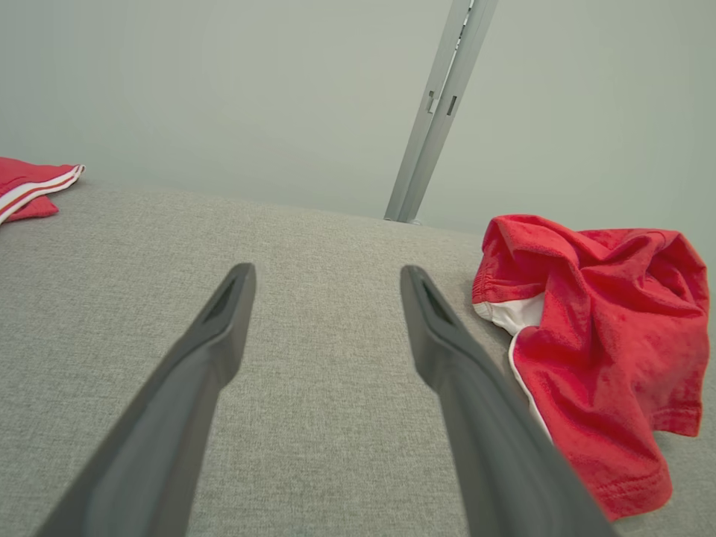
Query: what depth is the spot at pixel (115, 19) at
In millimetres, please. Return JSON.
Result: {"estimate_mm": 509}
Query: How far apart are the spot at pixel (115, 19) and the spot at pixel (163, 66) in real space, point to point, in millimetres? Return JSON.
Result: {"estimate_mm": 94}
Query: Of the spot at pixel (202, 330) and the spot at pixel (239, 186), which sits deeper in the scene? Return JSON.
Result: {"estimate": "spot at pixel (239, 186)"}
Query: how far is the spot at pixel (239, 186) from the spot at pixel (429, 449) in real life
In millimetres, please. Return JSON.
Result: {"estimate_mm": 620}
